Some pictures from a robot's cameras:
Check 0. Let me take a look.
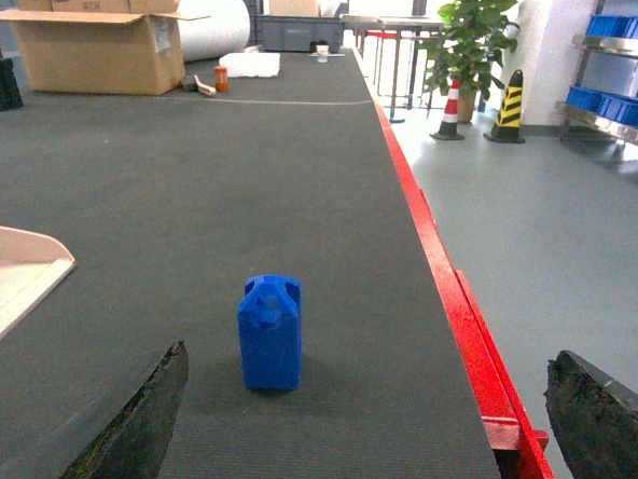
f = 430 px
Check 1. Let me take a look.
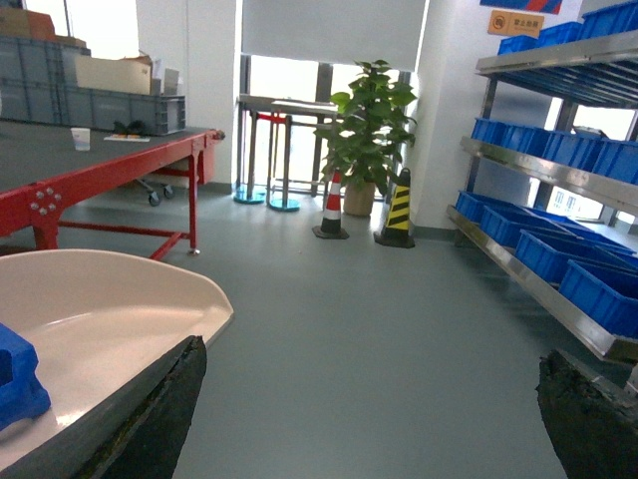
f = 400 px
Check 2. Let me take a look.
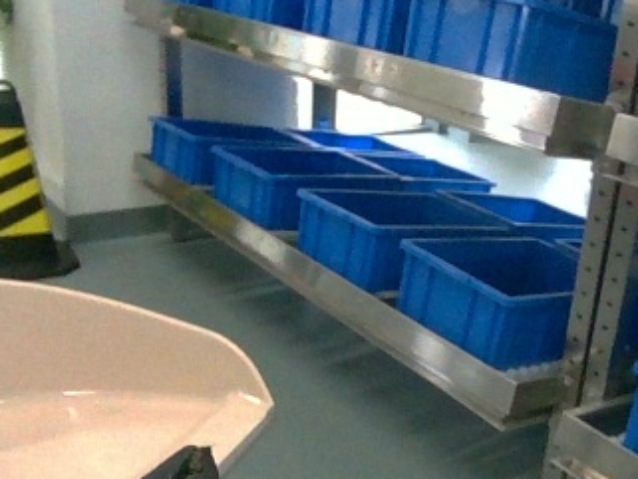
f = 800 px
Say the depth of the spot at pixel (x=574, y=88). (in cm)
150 cm

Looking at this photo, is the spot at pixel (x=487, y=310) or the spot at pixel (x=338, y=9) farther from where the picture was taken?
the spot at pixel (x=338, y=9)

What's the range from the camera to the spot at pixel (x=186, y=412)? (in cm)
36 cm

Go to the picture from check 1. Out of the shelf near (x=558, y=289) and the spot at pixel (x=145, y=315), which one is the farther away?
the shelf near (x=558, y=289)

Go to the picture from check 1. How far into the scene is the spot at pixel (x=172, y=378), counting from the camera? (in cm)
8 cm

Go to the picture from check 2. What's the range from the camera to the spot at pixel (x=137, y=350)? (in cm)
37 cm

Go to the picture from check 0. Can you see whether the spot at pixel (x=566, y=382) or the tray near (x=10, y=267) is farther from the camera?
the tray near (x=10, y=267)

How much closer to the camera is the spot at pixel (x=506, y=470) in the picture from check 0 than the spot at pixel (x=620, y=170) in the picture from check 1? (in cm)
133 cm

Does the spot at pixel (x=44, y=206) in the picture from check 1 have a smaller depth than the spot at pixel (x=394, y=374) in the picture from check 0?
no

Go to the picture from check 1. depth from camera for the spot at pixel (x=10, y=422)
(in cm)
22 cm

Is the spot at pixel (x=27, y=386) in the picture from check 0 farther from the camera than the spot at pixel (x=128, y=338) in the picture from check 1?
yes

